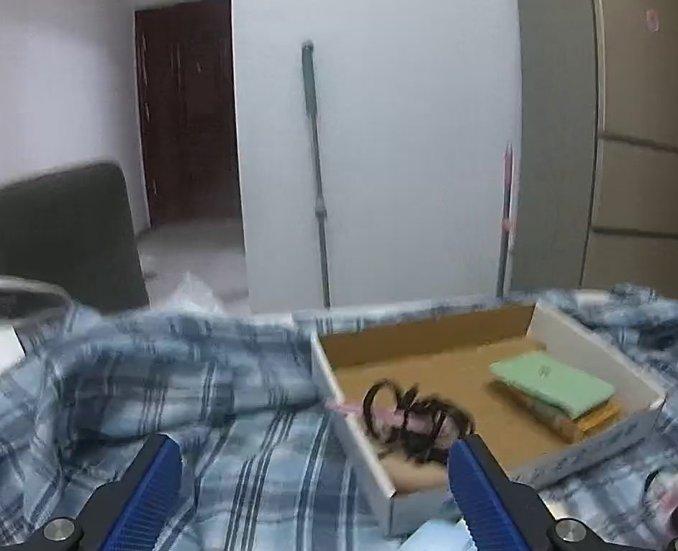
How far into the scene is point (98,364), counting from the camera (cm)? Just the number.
25

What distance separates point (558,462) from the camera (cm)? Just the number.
24

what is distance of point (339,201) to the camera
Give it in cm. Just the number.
143

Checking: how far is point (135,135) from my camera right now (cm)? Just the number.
360

